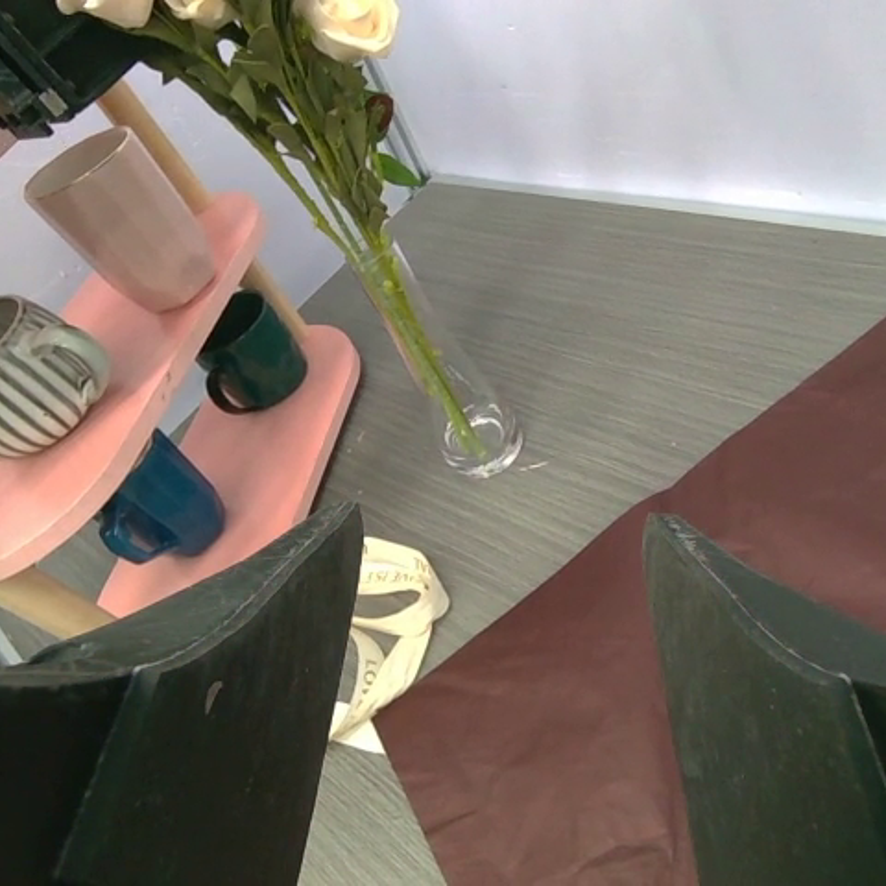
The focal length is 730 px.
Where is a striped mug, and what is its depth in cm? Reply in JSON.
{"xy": [11, 377], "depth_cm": 42.9}
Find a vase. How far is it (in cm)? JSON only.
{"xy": [475, 425], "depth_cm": 58.1}
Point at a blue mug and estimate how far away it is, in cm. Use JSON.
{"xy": [167, 508], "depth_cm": 55.7}
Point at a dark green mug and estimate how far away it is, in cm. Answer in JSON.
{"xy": [253, 360], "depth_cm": 65.9}
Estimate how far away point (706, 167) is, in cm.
71.7
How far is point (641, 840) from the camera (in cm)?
38.6
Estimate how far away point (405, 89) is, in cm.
91.0
